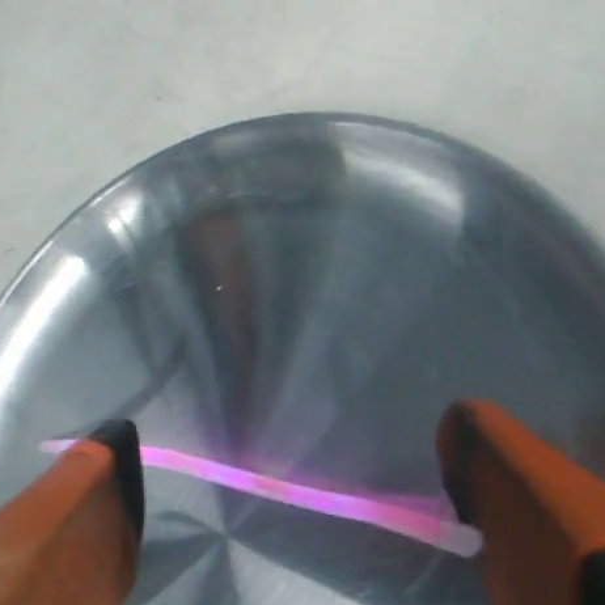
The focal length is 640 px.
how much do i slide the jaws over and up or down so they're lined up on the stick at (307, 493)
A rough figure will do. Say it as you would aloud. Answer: three millimetres right; thirty-six millimetres down
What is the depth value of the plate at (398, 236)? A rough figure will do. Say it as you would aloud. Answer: one hundred seventy-five millimetres
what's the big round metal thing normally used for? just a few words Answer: serving or holding food
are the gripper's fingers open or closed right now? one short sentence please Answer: the gripper is open, with its two fingers spread apart.
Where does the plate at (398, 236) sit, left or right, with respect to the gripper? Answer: right
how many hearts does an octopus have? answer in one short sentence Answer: an octopus has three hearts.
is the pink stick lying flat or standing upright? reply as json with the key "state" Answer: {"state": "lying flat"}
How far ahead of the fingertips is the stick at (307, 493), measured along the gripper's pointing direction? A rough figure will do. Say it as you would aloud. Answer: thirty-eight millimetres
